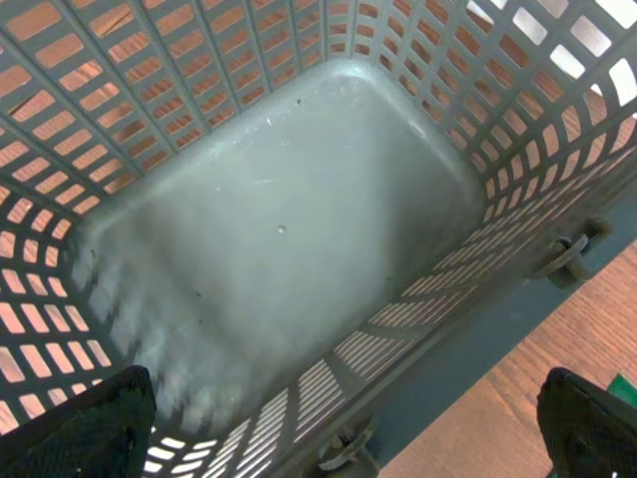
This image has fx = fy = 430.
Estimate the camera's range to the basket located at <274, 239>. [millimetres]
402 millimetres from the camera.

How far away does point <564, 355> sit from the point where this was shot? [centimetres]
39.0 centimetres from the camera.

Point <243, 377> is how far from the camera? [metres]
I'd estimate 0.378 metres.

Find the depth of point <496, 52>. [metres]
0.305 metres or so.

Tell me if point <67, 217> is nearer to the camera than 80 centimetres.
Yes.

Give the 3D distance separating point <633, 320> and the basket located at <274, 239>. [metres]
roughly 0.354 metres

